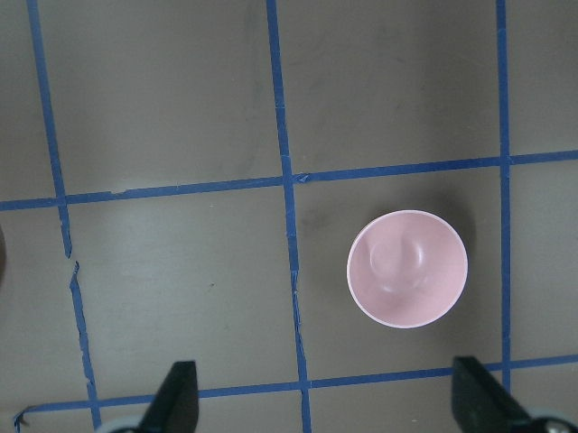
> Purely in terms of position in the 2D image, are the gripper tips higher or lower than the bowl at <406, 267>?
lower
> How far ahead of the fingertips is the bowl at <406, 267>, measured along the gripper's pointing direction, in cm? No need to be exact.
31
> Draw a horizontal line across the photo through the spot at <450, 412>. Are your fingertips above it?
yes
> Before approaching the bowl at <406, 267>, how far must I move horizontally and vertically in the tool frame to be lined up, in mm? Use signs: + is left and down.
[-115, 29]
